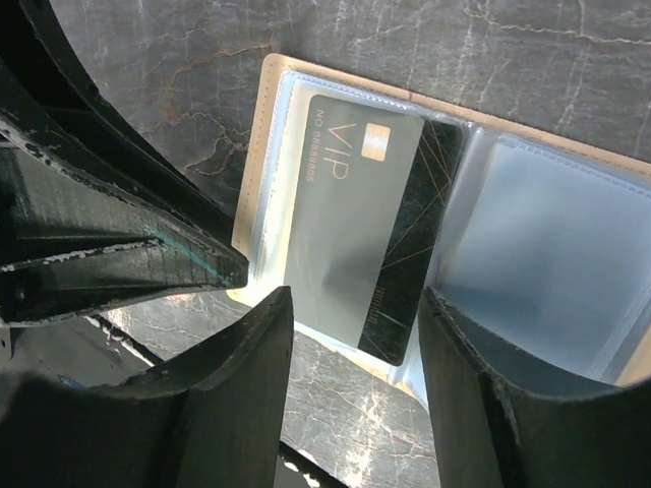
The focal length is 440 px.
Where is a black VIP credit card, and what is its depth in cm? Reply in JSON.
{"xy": [381, 155], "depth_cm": 14.7}
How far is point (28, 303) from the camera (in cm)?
14.7
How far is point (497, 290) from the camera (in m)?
0.140
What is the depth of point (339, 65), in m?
0.156
